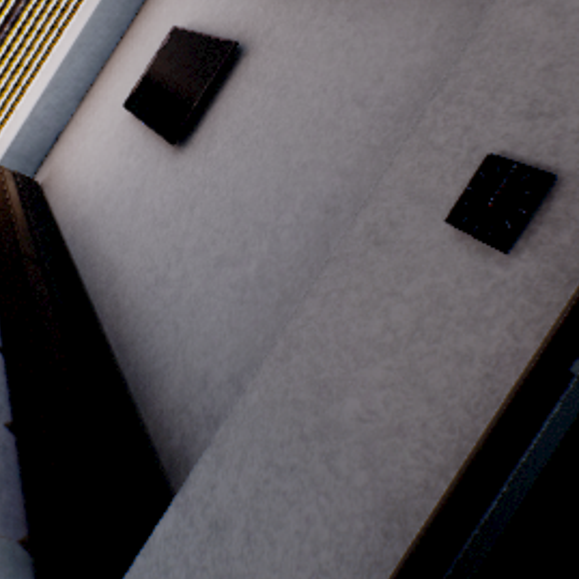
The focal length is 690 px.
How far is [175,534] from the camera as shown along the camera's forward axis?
228 cm

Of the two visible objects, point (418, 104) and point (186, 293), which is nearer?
point (418, 104)

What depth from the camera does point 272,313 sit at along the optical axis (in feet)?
9.95

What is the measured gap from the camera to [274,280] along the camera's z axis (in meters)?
3.11

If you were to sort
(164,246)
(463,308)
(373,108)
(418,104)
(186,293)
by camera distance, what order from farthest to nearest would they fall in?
(164,246)
(186,293)
(373,108)
(418,104)
(463,308)

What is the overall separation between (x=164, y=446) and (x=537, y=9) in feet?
7.69

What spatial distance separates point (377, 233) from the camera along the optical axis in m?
2.11

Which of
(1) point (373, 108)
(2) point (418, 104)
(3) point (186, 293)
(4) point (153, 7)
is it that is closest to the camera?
(2) point (418, 104)

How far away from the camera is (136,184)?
4.78 metres

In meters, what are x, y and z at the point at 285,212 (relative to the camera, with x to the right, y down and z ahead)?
(-0.03, -0.38, 3.26)

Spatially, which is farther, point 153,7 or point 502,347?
point 153,7

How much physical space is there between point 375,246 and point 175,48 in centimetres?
370

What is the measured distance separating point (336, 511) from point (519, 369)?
1.89 ft

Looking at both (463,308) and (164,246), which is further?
(164,246)

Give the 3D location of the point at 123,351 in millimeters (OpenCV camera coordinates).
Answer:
(-930, 327, 3893)

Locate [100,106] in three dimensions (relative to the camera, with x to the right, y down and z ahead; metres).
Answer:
(-1.83, -1.76, 6.31)

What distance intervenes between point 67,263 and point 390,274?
11.4ft

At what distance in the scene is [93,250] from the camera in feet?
15.9

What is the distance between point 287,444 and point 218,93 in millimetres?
2905

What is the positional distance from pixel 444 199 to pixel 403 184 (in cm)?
18

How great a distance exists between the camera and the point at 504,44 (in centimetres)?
201

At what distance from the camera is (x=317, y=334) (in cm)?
214

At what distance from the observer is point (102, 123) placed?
19.7ft
